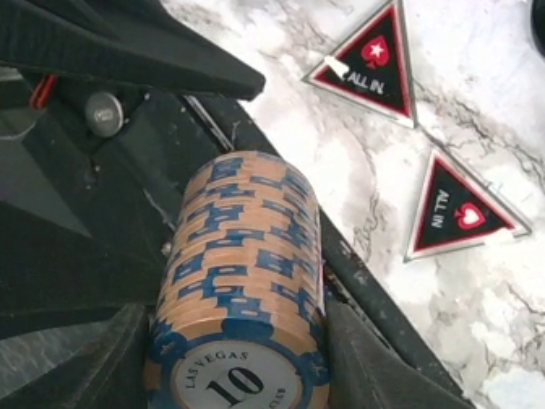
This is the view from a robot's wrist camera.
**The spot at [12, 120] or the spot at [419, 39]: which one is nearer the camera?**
the spot at [419, 39]

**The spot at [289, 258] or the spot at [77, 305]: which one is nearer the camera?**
the spot at [289, 258]

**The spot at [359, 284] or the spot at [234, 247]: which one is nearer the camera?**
the spot at [234, 247]

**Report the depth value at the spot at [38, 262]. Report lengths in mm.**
approx. 175 mm

